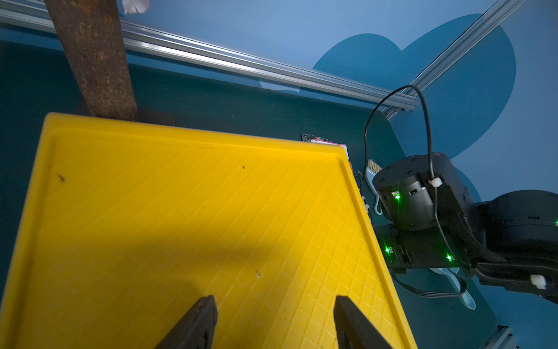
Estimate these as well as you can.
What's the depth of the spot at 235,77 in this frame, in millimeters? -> About 459 millimeters
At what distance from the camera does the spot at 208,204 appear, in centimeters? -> About 11.6 centimeters
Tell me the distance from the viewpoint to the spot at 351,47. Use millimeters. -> About 496 millimeters
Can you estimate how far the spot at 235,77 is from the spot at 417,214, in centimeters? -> About 43.8 centimeters
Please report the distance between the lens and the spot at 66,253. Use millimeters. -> About 84 millimeters
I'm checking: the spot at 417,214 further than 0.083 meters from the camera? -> Yes
